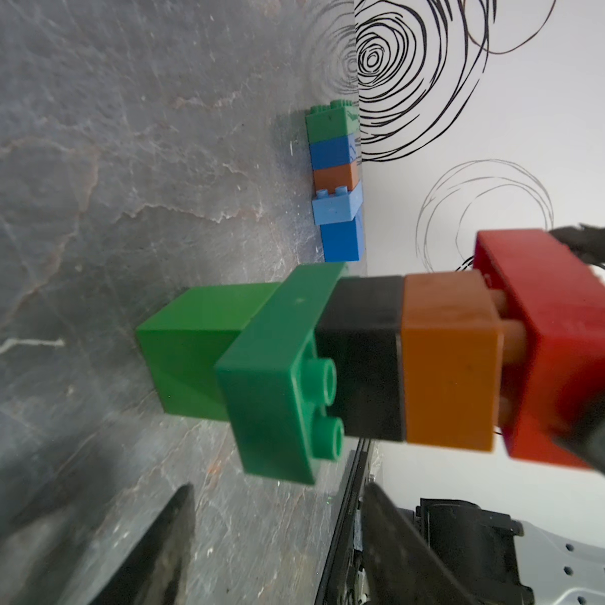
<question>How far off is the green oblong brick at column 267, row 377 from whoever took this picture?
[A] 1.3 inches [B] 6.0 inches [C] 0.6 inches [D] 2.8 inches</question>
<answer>D</answer>
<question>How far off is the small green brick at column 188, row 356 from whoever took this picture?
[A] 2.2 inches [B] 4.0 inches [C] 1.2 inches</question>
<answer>B</answer>
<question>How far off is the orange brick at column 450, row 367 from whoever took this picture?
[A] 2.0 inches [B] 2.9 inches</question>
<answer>B</answer>
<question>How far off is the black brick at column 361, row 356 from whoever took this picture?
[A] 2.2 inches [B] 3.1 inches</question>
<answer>B</answer>
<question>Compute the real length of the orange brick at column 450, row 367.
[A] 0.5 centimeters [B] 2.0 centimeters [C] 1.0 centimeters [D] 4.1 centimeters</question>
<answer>D</answer>
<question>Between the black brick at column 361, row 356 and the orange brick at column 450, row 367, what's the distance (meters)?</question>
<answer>0.019 meters.</answer>
